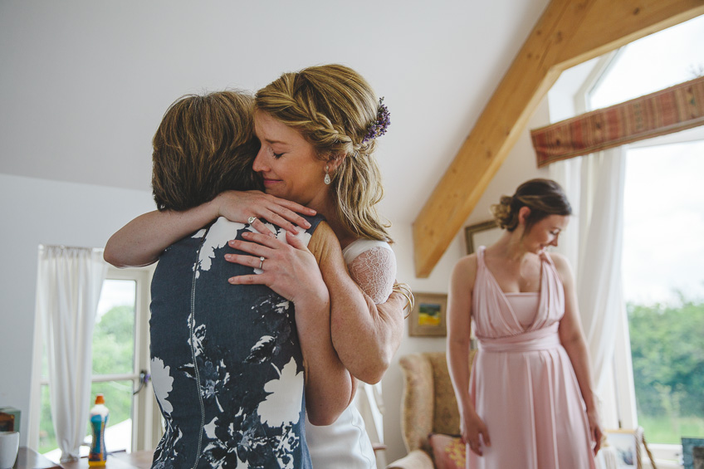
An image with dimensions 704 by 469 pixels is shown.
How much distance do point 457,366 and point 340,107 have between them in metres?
1.72

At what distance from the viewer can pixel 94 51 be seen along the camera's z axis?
2.69 meters

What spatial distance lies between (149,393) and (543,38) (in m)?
3.62

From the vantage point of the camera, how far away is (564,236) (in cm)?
386

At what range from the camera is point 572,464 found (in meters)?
2.22

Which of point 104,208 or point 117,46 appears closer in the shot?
point 117,46

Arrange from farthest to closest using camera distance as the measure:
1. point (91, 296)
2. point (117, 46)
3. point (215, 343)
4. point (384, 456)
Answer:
point (384, 456) > point (91, 296) > point (117, 46) > point (215, 343)

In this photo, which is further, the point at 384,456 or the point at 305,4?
the point at 384,456

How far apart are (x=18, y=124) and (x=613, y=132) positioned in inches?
137

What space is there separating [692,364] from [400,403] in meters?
2.09

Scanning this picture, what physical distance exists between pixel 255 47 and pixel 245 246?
97.3 inches

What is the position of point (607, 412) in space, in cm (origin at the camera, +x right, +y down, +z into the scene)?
(175, 122, 385)

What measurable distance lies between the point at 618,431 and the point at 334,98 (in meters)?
3.15

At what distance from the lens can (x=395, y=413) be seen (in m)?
4.47

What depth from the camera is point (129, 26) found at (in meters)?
2.67

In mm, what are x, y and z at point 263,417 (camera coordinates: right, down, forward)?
(-127, 263, 805)

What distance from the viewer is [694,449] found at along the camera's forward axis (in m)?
2.58

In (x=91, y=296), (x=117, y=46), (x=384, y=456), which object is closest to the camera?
(x=117, y=46)

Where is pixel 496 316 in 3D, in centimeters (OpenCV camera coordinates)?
(62, 35, 239)

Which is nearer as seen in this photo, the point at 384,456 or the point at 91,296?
the point at 91,296

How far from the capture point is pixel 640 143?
3.75 metres

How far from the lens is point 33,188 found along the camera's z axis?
3.07 metres

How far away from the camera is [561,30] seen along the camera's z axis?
143 inches
